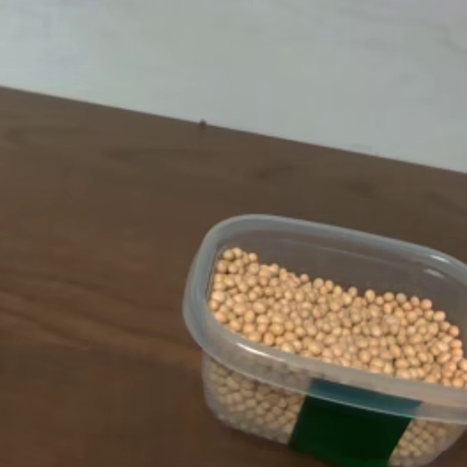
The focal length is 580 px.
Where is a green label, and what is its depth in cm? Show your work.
Location: (349, 434)
Edges: (302, 404), (396, 442)
Size in pixels = √((396 − 302)² + (442 − 404)²) = 101 px
Actual size ≈ 4.7 cm
Depth = focal length × actual size / size in pixels = 580 × 4.7 / 101 = 27.0 cm
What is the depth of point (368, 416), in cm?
25.0
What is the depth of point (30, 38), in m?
0.606
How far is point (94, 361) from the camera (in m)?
0.320
